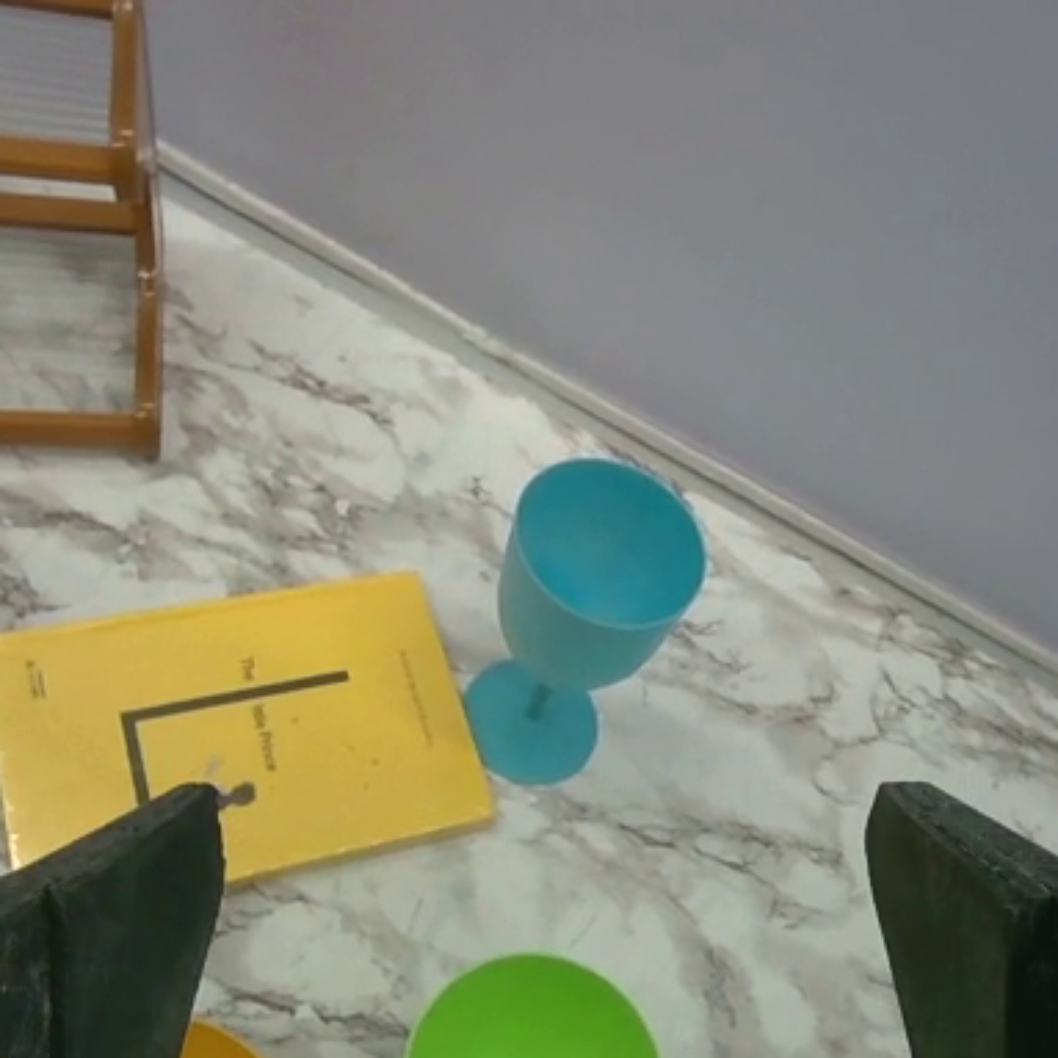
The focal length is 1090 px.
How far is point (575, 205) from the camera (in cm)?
63.2
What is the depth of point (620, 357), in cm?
69.8
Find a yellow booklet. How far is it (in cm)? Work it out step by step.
Location: (310, 703)
Opposite edges: (1, 775), (460, 704)
Size in the image = √((460 − 1)² + (775 − 704)²) = 464 px
Physical size ≈ 21.4 cm
Distance = focal length × physical size / size in the image = 1090 × 21.4 / 464 = 50.3 cm
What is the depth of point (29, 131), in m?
0.608
